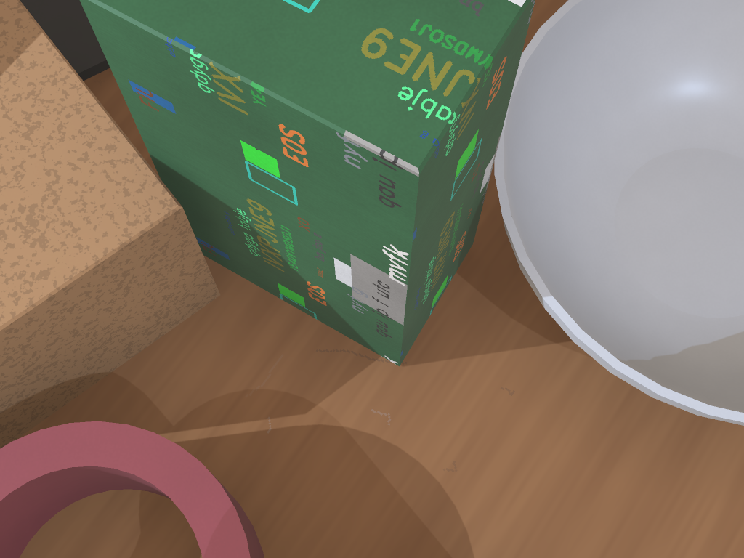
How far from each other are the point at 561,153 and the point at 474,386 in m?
0.10

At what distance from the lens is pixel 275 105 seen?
0.22 metres

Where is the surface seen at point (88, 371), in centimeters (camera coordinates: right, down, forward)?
(-10.1, 3.3, 34.5)

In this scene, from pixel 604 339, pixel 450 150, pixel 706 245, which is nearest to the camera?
pixel 450 150

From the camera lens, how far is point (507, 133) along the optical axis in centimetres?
33.7

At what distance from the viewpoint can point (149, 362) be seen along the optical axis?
14.22 inches

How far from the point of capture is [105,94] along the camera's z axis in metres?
0.40

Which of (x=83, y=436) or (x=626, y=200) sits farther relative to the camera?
(x=626, y=200)

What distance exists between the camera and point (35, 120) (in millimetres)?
305

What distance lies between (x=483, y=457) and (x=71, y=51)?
0.760ft

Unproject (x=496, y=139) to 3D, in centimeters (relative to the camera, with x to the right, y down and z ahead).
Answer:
(3.8, -4.2, 29.2)

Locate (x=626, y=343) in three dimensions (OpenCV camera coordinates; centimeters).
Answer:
(9.1, 2.3, 34.7)

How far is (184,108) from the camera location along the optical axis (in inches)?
10.01

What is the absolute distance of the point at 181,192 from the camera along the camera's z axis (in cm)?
32.1

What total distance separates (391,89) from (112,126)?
121 mm

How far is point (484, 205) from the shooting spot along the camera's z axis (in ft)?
1.26

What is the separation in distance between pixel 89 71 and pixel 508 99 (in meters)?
0.20

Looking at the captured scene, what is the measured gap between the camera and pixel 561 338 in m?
0.36

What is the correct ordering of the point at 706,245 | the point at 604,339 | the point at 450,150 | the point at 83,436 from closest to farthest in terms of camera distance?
the point at 450,150 → the point at 83,436 → the point at 604,339 → the point at 706,245

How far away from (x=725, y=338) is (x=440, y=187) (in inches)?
6.57

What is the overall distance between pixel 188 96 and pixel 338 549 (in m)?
0.17

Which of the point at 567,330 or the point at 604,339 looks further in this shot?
the point at 604,339
